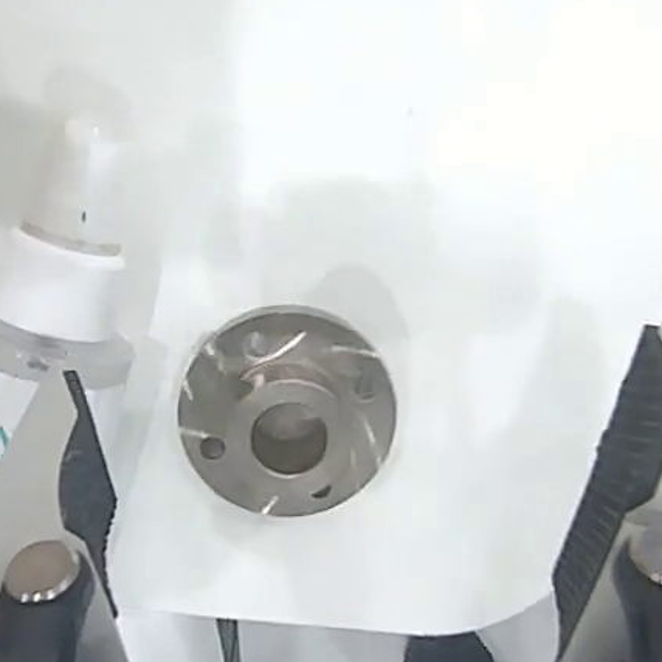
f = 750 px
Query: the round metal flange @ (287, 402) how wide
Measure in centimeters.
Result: About 5.5 centimeters.
